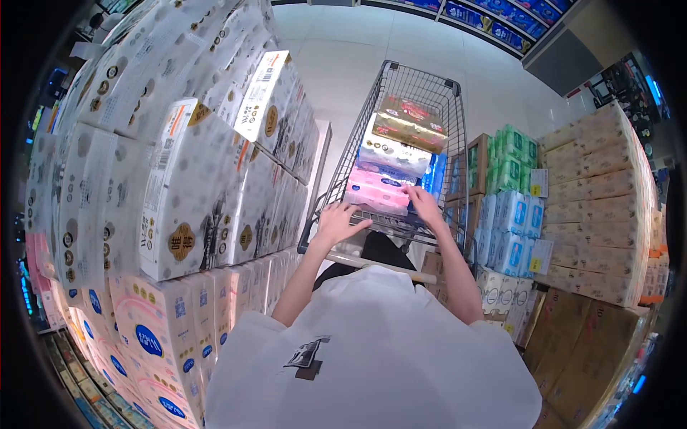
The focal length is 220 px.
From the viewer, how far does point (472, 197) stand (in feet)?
3.500

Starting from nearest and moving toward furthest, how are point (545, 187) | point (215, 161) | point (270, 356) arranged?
point (270, 356) < point (215, 161) < point (545, 187)

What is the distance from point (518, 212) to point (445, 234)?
1.723 ft

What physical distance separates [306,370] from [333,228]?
14.03 inches

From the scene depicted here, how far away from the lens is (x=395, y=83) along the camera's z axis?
90.0 cm

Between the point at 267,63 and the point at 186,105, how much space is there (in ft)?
1.322

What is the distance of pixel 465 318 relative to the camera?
15.28 inches

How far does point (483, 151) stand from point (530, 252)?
605mm

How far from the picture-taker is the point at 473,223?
1027 millimetres

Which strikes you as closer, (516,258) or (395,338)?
(395,338)

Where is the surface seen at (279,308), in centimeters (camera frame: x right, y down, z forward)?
(-14.6, 18.8, 41.9)

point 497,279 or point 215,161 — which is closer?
point 215,161

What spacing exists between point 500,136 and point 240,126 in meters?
1.161

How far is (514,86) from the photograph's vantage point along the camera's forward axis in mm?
1505

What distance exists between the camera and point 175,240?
31.6 cm

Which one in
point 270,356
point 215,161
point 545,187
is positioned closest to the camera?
point 270,356

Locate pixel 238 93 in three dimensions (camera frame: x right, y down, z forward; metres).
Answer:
(-0.323, -0.370, 0.512)

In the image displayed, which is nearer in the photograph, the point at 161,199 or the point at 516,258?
the point at 161,199

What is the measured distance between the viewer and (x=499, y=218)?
0.819 meters

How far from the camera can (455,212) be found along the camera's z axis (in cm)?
129.4

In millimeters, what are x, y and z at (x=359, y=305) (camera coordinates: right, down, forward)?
(21, 164, 391)

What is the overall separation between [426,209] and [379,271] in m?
0.202

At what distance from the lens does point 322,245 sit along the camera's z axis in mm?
512
